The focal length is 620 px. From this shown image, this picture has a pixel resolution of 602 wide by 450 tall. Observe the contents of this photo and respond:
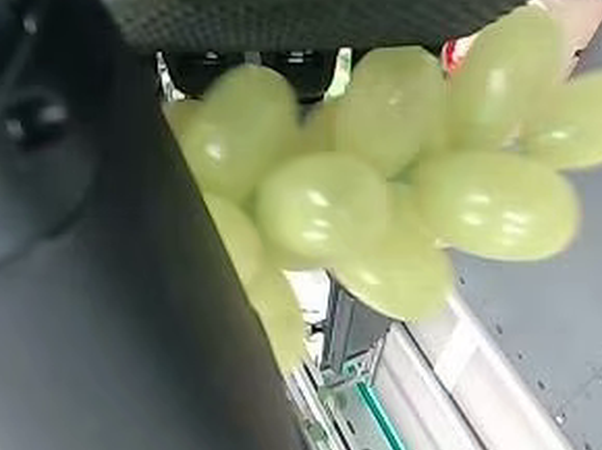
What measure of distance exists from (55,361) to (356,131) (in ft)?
0.230

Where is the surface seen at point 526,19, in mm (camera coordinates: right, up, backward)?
(38, 35, -114)

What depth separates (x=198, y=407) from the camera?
6.2cm

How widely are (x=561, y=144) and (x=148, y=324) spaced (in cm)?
9.0

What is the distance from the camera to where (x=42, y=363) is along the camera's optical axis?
0.170 feet

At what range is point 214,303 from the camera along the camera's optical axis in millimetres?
63

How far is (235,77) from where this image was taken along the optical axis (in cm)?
10.6

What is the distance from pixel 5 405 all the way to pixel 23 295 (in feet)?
0.037

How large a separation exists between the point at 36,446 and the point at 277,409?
1.13 inches

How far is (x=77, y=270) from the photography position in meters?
0.051

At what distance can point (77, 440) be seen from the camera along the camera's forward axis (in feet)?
0.185

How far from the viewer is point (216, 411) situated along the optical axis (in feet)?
0.211

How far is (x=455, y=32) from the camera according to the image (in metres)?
0.082

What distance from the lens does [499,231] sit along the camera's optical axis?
0.104 metres

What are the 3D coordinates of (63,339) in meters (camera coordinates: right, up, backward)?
(-0.021, -0.010, -0.052)

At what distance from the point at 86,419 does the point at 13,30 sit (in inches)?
1.38

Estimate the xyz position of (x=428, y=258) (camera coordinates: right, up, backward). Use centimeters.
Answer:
(2.0, -0.5, -10.7)
